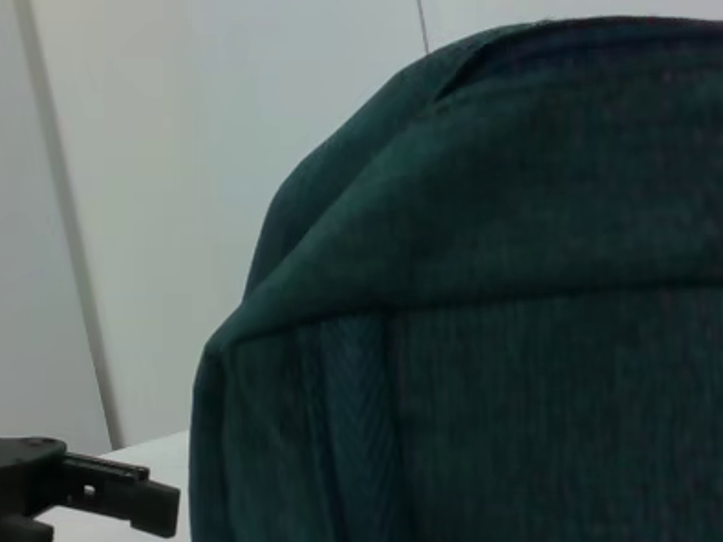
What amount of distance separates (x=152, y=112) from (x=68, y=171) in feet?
0.821

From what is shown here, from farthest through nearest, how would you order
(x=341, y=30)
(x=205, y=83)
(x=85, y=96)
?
(x=85, y=96)
(x=205, y=83)
(x=341, y=30)

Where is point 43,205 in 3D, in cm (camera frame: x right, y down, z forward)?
(-39.6, -8.1, 136.7)

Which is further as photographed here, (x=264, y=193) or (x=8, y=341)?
(x=8, y=341)

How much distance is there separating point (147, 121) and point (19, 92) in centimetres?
29.4

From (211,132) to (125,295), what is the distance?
316mm

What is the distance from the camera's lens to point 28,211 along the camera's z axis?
4.456ft

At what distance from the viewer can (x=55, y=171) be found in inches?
53.79

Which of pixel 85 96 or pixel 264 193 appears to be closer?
pixel 264 193

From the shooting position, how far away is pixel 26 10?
4.395ft

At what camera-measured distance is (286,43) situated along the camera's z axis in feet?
3.016

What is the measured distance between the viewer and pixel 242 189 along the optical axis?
1.026 metres

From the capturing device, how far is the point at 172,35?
3.483 feet

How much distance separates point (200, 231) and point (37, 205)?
0.355 meters

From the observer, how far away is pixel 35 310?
1365 mm

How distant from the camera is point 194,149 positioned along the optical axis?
42.47 inches

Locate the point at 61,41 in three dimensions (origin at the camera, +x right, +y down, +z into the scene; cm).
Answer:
(-34.2, -26.2, 126.4)

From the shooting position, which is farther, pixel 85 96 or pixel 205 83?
pixel 85 96

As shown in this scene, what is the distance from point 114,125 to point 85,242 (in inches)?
7.75

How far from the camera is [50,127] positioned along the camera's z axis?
4.455 ft

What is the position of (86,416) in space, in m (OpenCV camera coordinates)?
(-0.352, 0.187, 1.399)

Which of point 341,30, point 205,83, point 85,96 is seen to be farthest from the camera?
point 85,96

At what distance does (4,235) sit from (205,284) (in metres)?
0.360
